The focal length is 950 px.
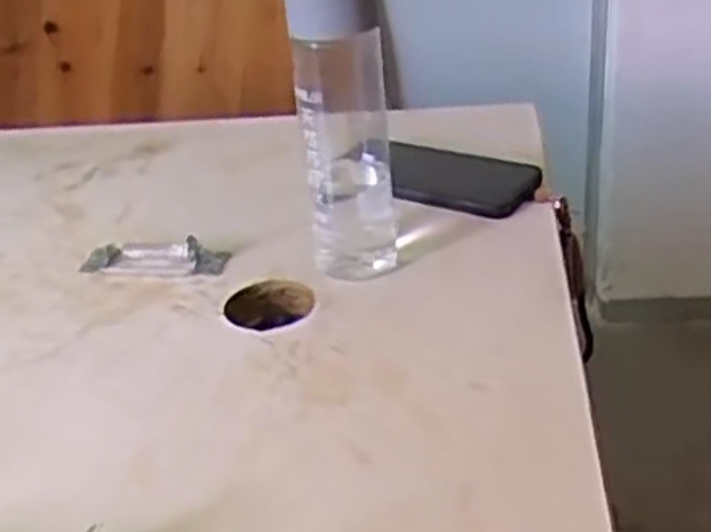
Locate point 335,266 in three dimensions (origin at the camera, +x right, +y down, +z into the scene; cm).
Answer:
(-1.3, 0.1, 63.2)

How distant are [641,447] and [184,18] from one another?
3.554 ft

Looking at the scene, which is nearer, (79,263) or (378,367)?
(378,367)

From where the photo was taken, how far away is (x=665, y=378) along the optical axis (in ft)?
5.63

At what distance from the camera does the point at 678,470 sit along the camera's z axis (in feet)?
4.97

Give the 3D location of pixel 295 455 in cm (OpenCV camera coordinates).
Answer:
(-3.1, 9.8, 49.2)

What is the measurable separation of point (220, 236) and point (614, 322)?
1185 millimetres

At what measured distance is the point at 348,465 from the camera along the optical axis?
18.85 inches

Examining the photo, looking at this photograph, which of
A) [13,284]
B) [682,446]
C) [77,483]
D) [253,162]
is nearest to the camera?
[77,483]

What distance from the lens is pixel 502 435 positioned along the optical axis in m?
0.48

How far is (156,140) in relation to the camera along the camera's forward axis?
0.85 m

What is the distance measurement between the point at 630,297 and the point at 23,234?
1.24 meters

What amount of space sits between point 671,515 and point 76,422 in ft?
3.67

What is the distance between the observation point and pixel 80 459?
50.3 centimetres

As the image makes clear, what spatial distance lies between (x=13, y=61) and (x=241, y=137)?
79.2cm

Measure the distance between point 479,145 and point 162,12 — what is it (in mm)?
891

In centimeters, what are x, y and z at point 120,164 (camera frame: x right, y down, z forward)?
(-20.4, -8.8, 82.2)

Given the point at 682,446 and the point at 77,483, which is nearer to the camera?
the point at 77,483

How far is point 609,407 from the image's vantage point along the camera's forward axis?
1740 mm

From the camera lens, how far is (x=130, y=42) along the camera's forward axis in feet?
4.93

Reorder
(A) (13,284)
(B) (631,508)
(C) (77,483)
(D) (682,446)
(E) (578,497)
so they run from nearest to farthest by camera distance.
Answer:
(E) (578,497), (C) (77,483), (A) (13,284), (B) (631,508), (D) (682,446)

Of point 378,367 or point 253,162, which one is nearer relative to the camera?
point 378,367

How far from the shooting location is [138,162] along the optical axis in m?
0.82
